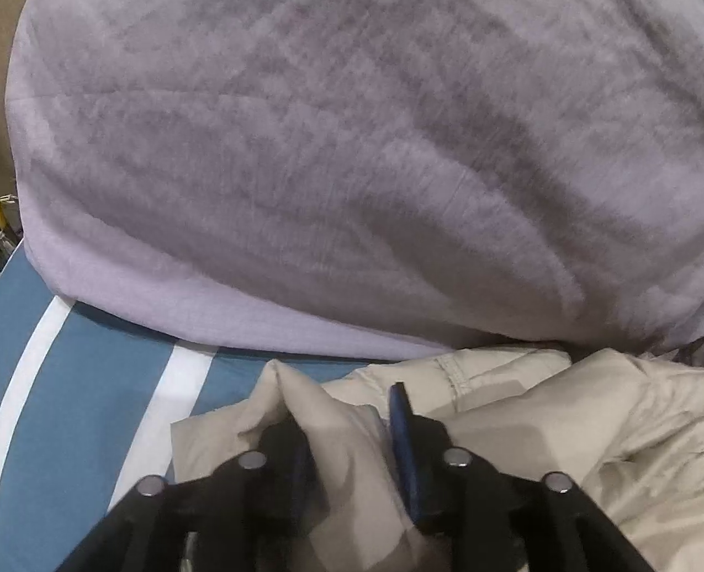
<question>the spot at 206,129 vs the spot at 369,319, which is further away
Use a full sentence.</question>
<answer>For the spot at 206,129 versus the spot at 369,319, the deeper object is the spot at 369,319.</answer>
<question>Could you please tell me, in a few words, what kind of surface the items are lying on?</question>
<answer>A blue and white striped fabric</answer>
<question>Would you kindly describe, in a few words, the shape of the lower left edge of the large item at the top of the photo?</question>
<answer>Smoothly rounded</answer>
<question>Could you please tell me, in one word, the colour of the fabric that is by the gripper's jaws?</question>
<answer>Beige</answer>
